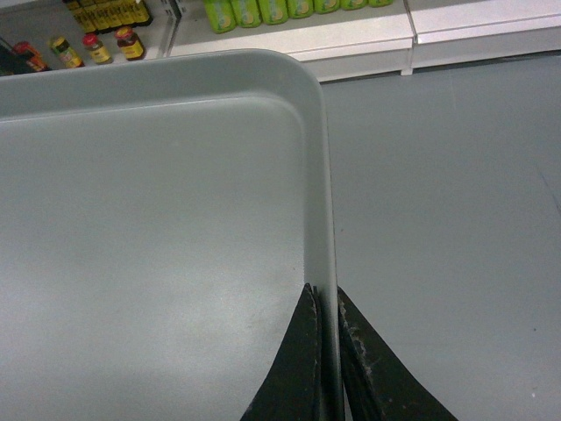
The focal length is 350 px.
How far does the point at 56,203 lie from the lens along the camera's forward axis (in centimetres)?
13.0

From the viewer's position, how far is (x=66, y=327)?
108 mm

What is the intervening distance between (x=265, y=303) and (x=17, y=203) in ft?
0.339

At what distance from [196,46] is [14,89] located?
1.371m

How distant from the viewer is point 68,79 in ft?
0.432

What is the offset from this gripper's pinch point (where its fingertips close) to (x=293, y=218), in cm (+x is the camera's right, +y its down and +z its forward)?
(-0.7, -2.2, 1.4)

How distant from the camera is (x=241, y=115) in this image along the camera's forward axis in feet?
0.464

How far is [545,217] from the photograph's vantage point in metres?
0.927

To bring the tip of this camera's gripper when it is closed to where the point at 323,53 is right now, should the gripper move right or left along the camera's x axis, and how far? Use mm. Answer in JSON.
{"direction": "right", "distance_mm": 122}

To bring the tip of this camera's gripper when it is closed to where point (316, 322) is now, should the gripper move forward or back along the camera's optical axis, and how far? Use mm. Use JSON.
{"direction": "back", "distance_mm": 20}

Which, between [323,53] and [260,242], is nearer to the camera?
[260,242]

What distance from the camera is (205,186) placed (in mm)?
128

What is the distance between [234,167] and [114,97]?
2.36 inches

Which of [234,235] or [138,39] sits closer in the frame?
[234,235]

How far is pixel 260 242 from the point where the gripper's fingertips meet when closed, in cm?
2.6

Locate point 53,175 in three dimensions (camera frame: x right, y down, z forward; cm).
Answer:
(-9.1, -1.6, 13.7)

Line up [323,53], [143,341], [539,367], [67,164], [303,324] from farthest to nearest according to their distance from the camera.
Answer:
[323,53], [539,367], [67,164], [143,341], [303,324]

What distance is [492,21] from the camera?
3.684 feet

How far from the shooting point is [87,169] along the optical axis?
137 mm

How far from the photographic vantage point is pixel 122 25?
150.5 cm

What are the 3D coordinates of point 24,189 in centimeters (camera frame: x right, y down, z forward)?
(-10.1, -1.1, 13.5)

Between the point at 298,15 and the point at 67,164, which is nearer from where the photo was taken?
the point at 67,164

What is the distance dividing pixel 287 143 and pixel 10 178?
0.110 metres

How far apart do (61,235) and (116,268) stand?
0.026m

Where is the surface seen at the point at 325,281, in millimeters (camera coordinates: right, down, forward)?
(10, 16, 87)

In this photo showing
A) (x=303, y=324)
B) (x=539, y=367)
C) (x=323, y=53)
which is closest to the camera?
(x=303, y=324)

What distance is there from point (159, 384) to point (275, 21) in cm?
143.9
